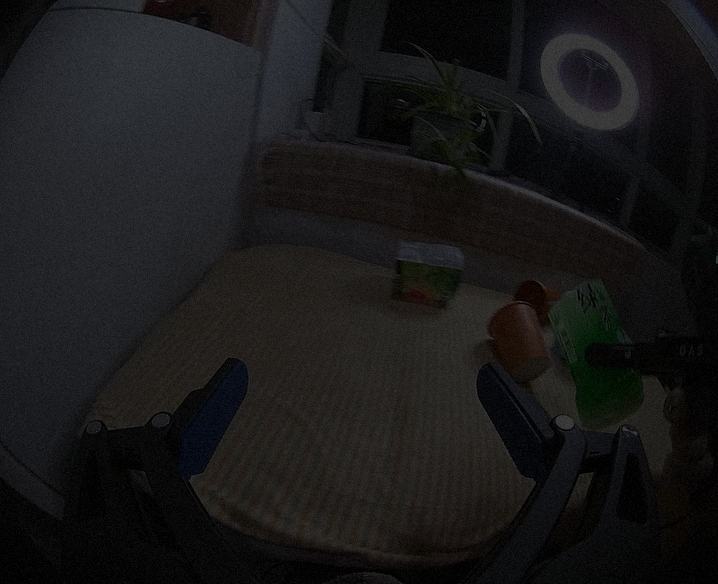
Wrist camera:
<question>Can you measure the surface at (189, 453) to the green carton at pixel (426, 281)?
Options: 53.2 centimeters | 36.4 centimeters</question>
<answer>36.4 centimeters</answer>
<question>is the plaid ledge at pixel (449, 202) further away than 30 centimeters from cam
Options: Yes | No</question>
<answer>Yes</answer>
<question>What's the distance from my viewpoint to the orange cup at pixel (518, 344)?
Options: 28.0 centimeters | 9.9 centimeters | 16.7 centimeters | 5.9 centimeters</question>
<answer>28.0 centimeters</answer>
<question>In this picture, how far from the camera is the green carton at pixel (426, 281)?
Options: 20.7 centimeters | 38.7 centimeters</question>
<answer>38.7 centimeters</answer>
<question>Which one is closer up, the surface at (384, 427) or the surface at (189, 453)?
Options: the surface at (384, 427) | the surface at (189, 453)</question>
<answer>the surface at (189, 453)</answer>
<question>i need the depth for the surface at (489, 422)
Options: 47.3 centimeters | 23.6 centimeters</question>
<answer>23.6 centimeters</answer>
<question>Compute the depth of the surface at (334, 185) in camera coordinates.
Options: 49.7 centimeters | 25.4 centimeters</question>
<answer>49.7 centimeters</answer>
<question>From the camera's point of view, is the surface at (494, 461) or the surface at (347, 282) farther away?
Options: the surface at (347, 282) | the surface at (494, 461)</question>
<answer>the surface at (347, 282)</answer>
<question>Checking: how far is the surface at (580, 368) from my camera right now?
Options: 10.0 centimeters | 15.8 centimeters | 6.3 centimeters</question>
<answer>15.8 centimeters</answer>
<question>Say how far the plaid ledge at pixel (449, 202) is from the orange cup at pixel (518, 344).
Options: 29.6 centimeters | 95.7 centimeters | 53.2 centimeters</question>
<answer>29.6 centimeters</answer>
